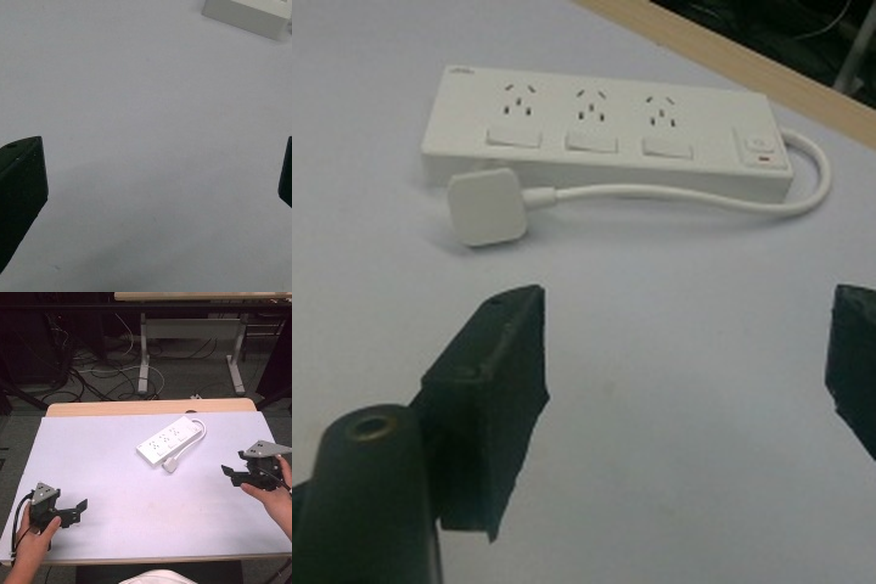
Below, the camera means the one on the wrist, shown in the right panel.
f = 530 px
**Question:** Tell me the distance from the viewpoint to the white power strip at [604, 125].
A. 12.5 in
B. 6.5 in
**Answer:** A

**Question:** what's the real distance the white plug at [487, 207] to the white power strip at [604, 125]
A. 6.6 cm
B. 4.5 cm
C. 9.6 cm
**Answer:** C

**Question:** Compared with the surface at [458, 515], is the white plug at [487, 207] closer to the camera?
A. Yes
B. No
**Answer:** B

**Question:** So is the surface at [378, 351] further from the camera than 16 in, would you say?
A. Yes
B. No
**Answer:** B

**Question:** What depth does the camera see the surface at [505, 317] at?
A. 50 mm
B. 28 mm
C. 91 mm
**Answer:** C

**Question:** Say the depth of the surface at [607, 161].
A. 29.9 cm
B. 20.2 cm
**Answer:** A

